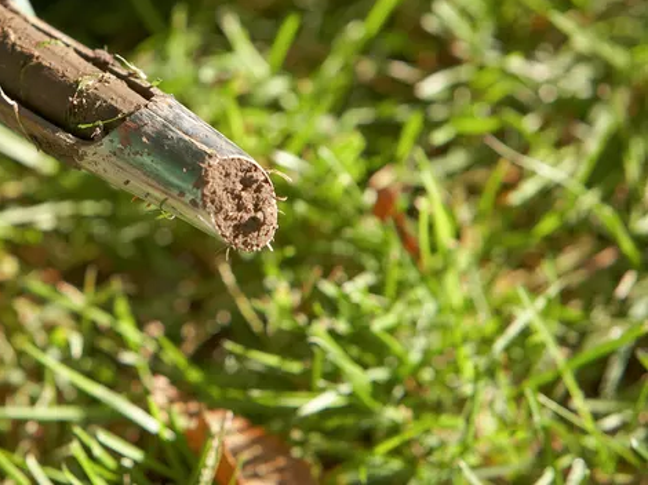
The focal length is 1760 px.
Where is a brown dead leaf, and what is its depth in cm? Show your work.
Position in the image: (393, 210)
Edge pixels: (377, 172), (419, 263)
Apparent size = √((419 − 377)² + (263 − 172)²) = 100 px
True size ≈ 2.6 cm
Depth = focal length × true size ÷ apparent size = 1760 × 2.6 ÷ 100 = 45.8 cm
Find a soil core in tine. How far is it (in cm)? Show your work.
Position in the image: (240, 201)
Edge pixels: (221, 159), (261, 247)
Apparent size = √((261 − 221)² + (247 − 159)²) = 97 px
True size ≈ 1.8 cm
Depth = focal length × true size ÷ apparent size = 1760 × 1.8 ÷ 97 = 32.7 cm
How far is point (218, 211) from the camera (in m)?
0.32
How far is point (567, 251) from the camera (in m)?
0.47
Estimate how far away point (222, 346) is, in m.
0.45
